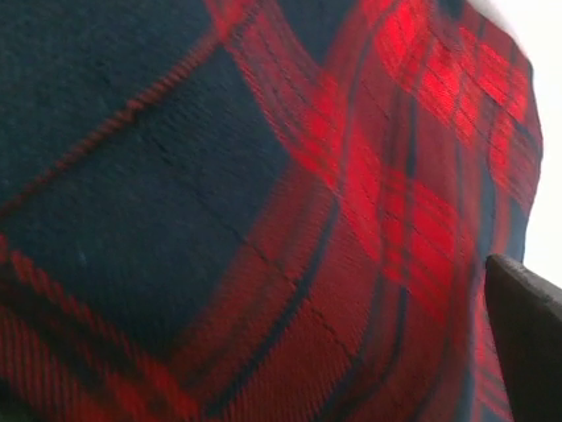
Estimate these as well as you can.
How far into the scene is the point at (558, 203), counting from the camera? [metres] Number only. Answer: 0.249
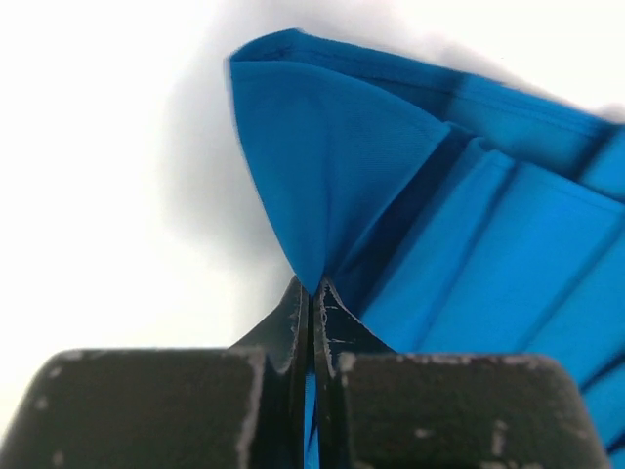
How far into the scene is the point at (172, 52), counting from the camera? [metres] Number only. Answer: 0.134
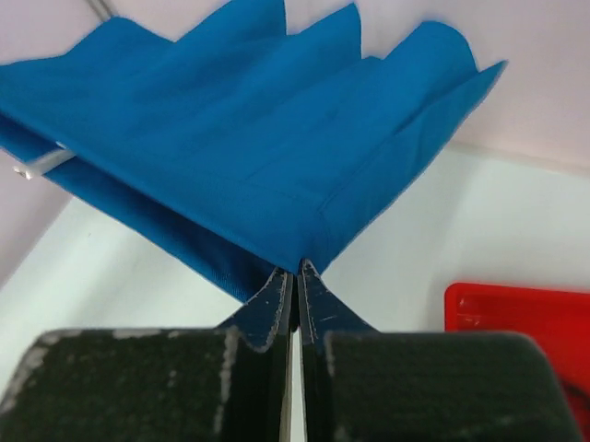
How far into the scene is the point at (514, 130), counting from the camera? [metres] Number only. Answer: 0.553
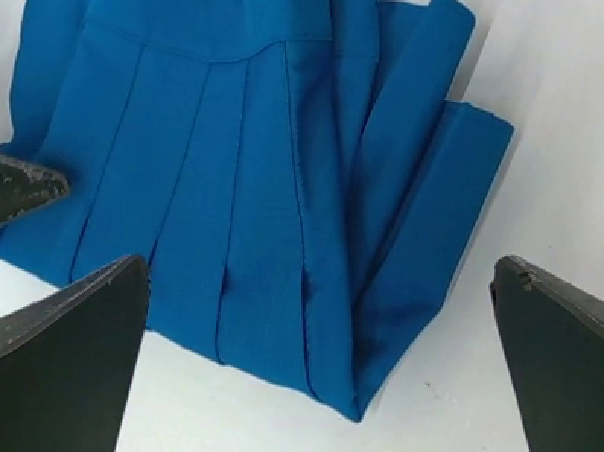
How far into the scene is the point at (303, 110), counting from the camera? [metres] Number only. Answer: 0.287
